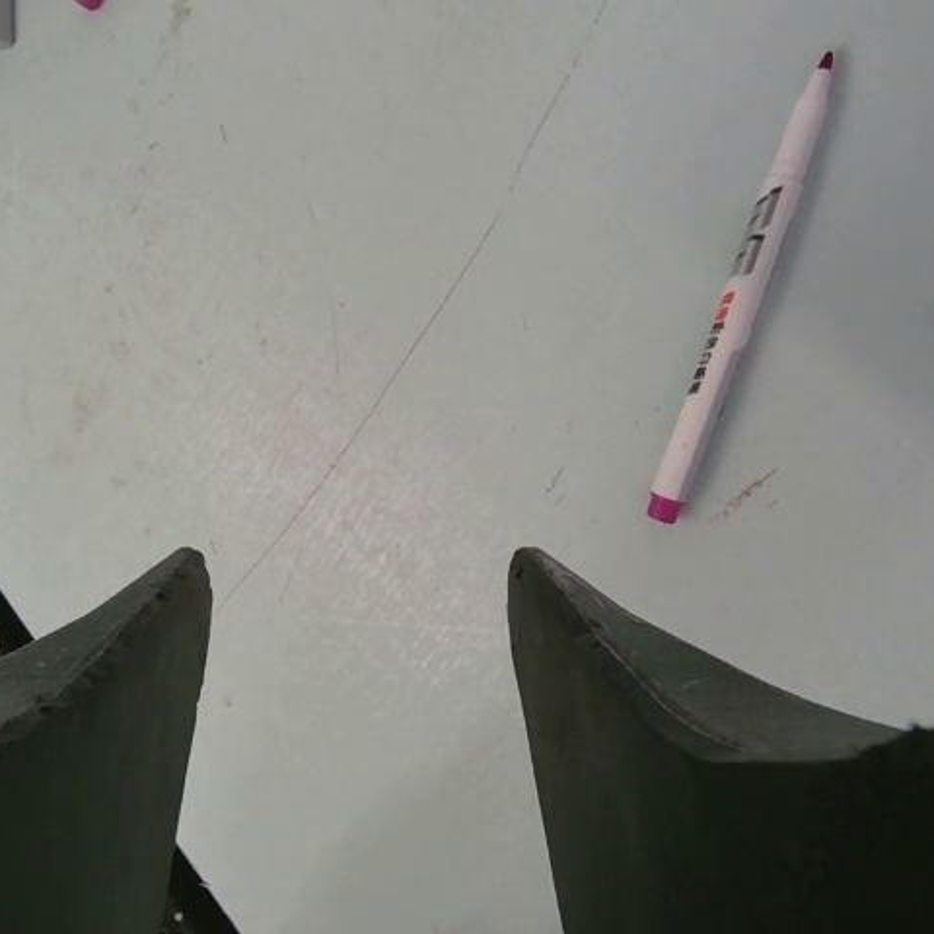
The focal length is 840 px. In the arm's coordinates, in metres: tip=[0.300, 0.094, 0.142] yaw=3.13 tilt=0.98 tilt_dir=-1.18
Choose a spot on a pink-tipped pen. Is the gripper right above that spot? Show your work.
Pink-tipped pen: pixel (738, 292)
Spot straight below the gripper: (576, 519)
Offset right in the image ≈ 0.049 m
Offset up in the image ≈ 0.065 m
Image right, in the arm's axes = (cos(yaw), sin(yaw)) = (cos(3.13), sin(3.13)) = (-1.000, 0.012)
Image up, in the arm's axes = (-sin(yaw), cos(yaw)) = (-0.012, -1.000)
Move = offset right * image right + offset up * image up = 0.049 * (-1.000, 0.012) + 0.065 * (-0.012, -1.000) = (-0.050, -0.064) m
Goal = tip + move = (0.300, 0.094) + (-0.050, -0.064) = (0.250, 0.030) m
Distance to move = sqrt((-0.050)^2 + (-0.064)^2) = 0.081 m
Lined up (within 0.02 m)? 0.081 >= 0.02, so no
